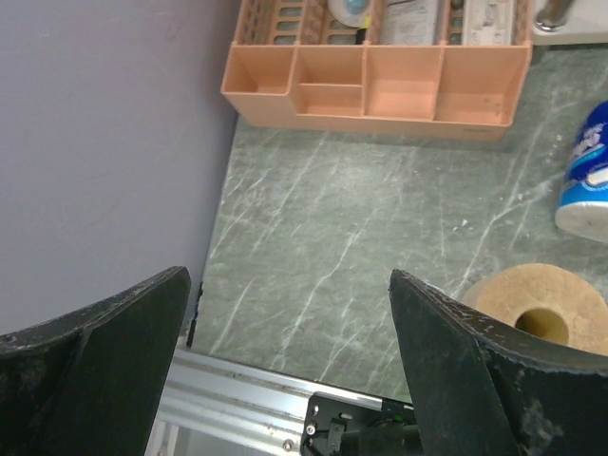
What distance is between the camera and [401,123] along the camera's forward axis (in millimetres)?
436

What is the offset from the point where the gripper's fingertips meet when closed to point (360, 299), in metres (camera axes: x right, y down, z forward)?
(0.067, 0.064, 0.293)

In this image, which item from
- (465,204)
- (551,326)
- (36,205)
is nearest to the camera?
(36,205)

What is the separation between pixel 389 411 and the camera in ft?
1.323

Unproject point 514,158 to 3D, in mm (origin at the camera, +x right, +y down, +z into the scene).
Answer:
(248, -85, 432)

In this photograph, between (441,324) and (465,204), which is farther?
(465,204)

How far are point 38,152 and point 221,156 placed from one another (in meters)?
0.272

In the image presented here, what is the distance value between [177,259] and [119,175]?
0.473ft

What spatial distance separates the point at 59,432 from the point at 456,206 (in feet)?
1.429

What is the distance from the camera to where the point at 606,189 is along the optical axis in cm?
31.5

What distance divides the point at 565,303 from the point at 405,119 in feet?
0.812

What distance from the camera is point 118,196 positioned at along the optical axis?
35.8cm

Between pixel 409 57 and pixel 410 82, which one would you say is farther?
pixel 410 82

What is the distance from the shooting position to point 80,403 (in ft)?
0.250

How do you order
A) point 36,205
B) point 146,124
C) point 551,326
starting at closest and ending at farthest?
point 36,205 → point 551,326 → point 146,124

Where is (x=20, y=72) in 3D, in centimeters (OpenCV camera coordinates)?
(-19.5, -10.9, 25.4)

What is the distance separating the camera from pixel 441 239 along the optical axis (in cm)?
43.3

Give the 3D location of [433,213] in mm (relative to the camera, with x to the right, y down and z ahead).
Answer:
(155, -20, 441)

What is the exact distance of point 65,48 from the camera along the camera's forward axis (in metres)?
0.282

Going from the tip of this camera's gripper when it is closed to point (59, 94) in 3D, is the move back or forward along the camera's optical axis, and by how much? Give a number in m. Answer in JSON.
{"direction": "forward", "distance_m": 0.134}

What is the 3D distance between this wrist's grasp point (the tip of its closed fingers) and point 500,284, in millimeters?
235

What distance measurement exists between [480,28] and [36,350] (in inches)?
20.24

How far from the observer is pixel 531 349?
0.238ft

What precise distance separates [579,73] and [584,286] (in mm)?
283

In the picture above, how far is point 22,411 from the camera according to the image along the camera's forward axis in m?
0.061

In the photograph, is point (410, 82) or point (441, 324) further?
point (410, 82)

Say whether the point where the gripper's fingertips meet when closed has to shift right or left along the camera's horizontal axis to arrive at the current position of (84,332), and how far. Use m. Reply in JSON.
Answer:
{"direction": "left", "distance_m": 0.048}
